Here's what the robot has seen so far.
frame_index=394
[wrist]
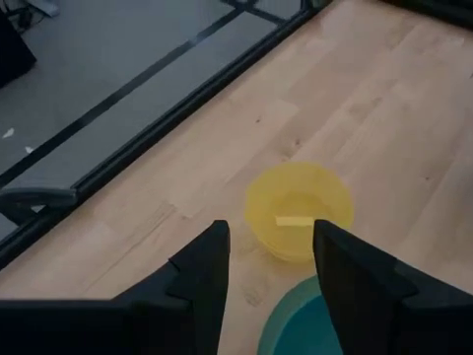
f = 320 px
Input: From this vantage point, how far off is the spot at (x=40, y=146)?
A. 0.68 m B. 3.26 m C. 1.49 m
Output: C.
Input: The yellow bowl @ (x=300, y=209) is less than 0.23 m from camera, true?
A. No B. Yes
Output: A.
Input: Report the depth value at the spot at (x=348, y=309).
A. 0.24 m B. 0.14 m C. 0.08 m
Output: C.
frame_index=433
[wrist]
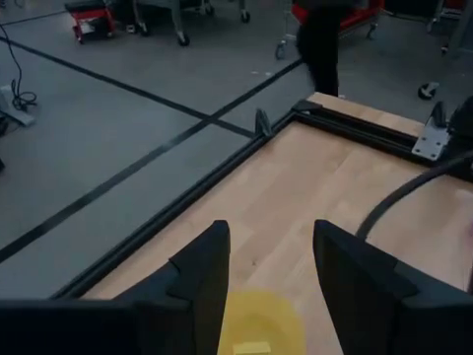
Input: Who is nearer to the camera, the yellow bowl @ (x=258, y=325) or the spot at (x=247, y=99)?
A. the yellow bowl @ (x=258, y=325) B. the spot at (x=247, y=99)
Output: A.
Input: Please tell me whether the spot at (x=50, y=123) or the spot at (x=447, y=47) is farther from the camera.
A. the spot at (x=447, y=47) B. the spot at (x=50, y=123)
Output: A.
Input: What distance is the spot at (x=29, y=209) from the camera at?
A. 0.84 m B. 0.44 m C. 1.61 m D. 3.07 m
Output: C.
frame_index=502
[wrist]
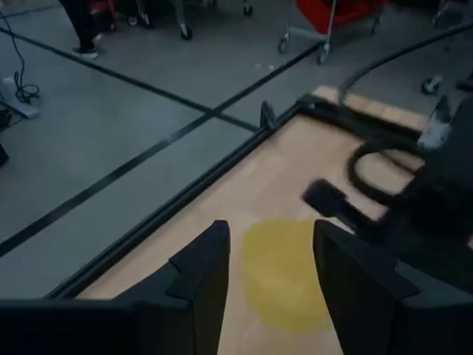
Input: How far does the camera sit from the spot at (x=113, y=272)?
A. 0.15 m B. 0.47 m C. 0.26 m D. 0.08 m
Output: B.
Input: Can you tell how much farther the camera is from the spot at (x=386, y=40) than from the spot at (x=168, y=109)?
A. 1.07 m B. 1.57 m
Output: A.
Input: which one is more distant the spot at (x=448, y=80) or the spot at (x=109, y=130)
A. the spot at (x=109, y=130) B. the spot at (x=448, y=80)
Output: B.
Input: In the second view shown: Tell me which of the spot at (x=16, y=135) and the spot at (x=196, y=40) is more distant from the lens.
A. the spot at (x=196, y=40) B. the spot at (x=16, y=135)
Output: A.
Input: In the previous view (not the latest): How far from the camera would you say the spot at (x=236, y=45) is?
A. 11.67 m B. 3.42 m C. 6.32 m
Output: B.
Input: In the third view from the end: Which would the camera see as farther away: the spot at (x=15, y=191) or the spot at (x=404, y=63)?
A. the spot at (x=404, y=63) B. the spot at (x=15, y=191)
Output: A.
